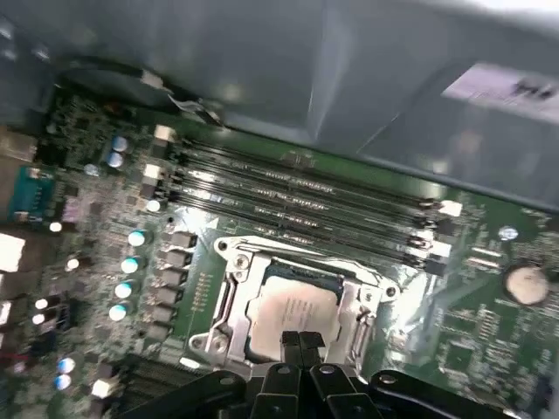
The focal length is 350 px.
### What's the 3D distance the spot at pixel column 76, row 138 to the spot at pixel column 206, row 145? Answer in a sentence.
Between the spot at pixel column 76, row 138 and the spot at pixel column 206, row 145, the distance is 7.6 centimeters.

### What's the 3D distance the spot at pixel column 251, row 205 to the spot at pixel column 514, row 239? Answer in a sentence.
Between the spot at pixel column 251, row 205 and the spot at pixel column 514, row 239, the distance is 14.4 centimeters.

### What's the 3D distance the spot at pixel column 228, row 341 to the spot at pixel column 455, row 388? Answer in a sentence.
Between the spot at pixel column 228, row 341 and the spot at pixel column 455, row 388, the distance is 12.7 centimeters.

